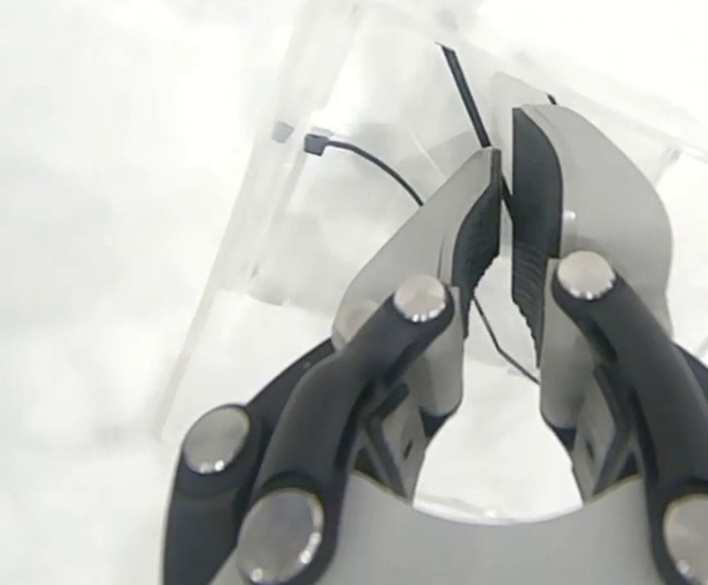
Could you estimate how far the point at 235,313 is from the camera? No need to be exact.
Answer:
Estimated at 166mm.
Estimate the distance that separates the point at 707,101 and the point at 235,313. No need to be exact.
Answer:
Roughly 134mm in a straight line.
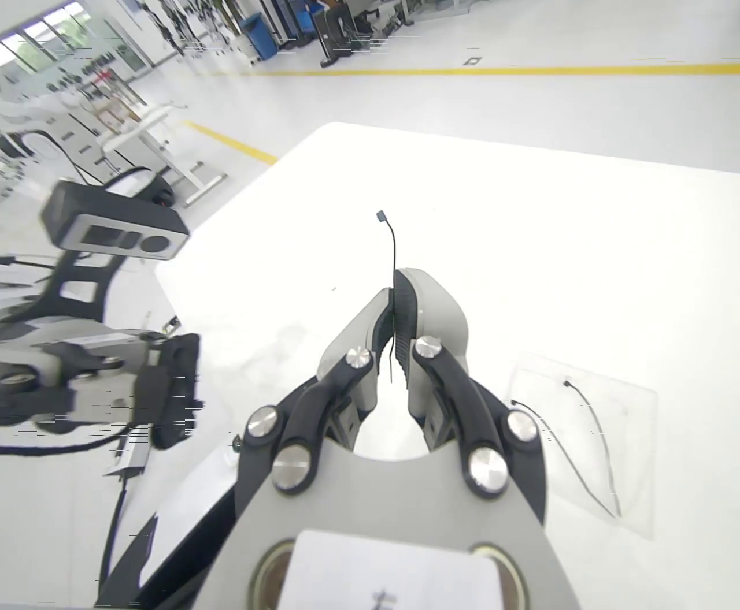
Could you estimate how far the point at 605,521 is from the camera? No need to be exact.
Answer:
Estimated at 187mm.
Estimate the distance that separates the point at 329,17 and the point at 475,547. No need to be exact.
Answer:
Roughly 4277mm in a straight line.
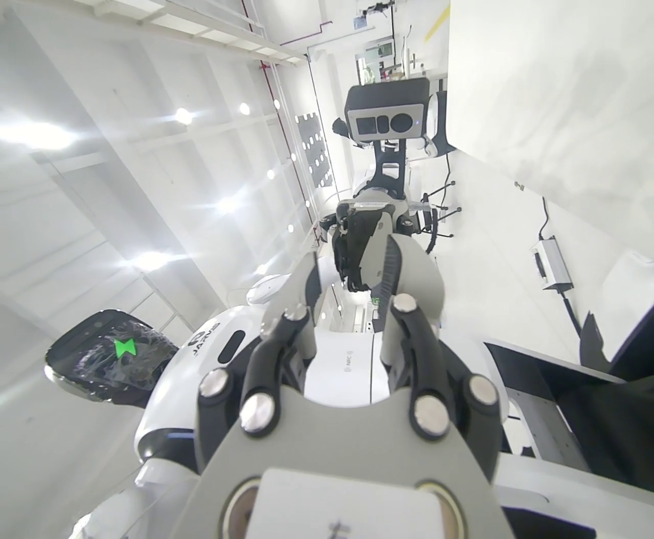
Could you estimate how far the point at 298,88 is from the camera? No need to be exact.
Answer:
Estimated at 6251mm.
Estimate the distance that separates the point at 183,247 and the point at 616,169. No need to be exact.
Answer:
Roughly 4933mm in a straight line.
